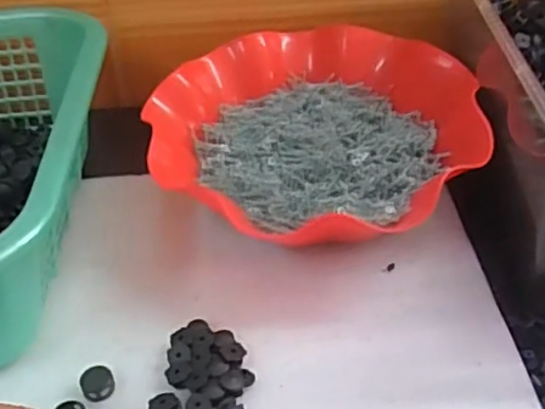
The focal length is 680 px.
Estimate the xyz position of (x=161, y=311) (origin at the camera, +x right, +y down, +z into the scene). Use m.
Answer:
(-0.067, 0.064, 0.414)

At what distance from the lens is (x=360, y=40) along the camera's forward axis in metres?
0.539

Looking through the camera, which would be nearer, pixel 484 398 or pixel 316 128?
pixel 484 398

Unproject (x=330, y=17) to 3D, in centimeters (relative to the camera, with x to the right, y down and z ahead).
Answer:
(4.9, -15.8, 57.5)

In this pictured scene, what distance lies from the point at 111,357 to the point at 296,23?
327 mm

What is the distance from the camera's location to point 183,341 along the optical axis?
383 millimetres

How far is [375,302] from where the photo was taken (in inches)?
16.16

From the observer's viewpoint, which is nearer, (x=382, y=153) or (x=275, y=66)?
(x=382, y=153)

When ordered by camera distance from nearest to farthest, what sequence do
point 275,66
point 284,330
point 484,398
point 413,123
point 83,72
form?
1. point 484,398
2. point 284,330
3. point 83,72
4. point 413,123
5. point 275,66

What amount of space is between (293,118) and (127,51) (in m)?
0.173

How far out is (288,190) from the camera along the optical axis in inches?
17.69

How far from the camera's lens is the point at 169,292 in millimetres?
427

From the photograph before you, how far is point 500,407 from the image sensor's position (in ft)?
1.148

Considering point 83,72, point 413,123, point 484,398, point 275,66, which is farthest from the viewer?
point 275,66

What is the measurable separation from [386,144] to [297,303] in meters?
0.130

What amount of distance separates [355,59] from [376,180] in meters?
0.143

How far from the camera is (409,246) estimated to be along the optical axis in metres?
0.450

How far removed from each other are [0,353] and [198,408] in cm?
11.4

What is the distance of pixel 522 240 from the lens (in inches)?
16.69

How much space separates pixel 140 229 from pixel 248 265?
8.5 centimetres

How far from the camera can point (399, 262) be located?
43.7cm

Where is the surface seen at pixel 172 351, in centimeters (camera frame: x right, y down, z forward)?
(-5.5, 8.1, 37.9)

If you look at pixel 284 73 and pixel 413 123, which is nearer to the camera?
pixel 413 123
